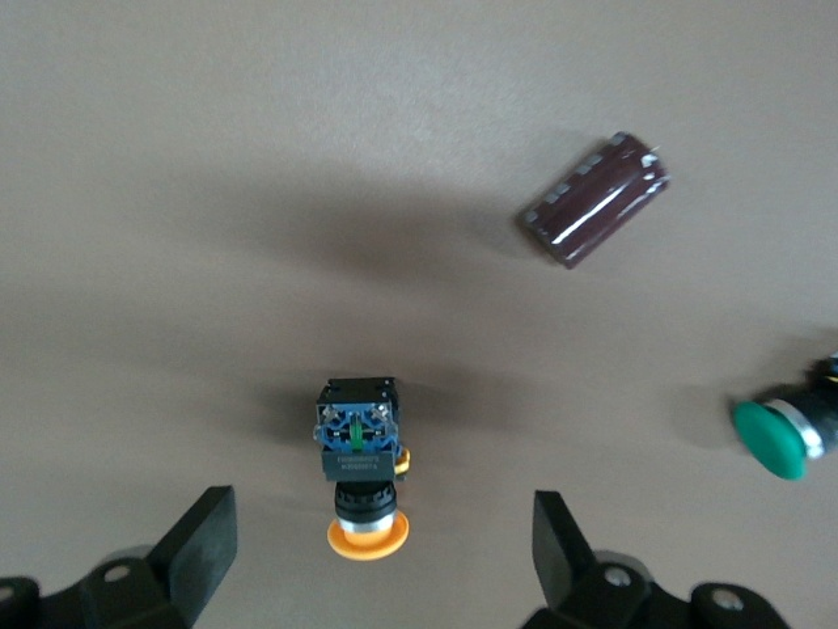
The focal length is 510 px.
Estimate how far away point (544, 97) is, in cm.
20.9
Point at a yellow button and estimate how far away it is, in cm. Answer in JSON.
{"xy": [363, 472], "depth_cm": 22.4}
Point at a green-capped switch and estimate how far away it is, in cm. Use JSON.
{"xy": [783, 438], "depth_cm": 22.3}
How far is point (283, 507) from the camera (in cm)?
26.4
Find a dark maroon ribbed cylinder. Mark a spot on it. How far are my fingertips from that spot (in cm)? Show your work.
Where the fingertips would meet: pixel (388, 501), depth: about 16.4 cm
Dark maroon ribbed cylinder: pixel (591, 201), depth: about 19.6 cm
Ahead = object depth - fingertip depth = 19.6 - 16.4 = 3.2 cm
Right of the fingertips: about 7.6 cm
Down from the fingertips: about -10.4 cm
Total distance = sqrt(ahead^2 + right^2 + down^2) = sqrt(3.2^2 + 7.6^2 + (-10.4)^2) = 13.3 cm
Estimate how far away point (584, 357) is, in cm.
24.1
